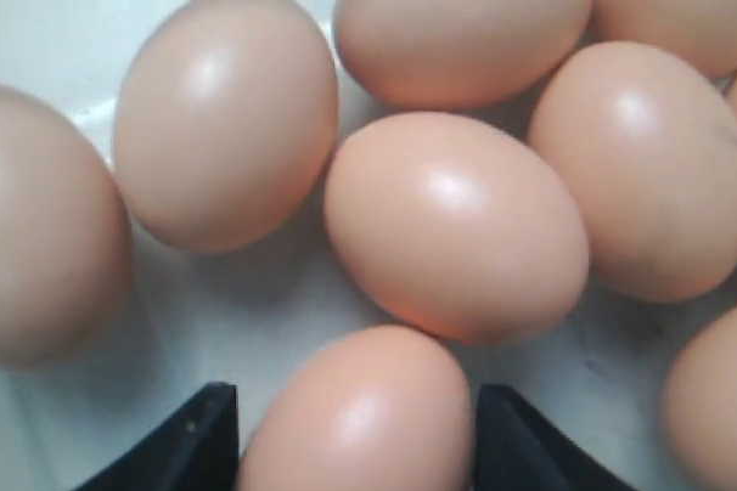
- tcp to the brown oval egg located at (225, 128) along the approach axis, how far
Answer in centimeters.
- Roughly 0.5 cm ahead of the tips.
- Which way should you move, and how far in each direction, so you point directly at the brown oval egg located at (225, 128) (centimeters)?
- Move the gripper 2.3 cm left and 5.8 cm up.
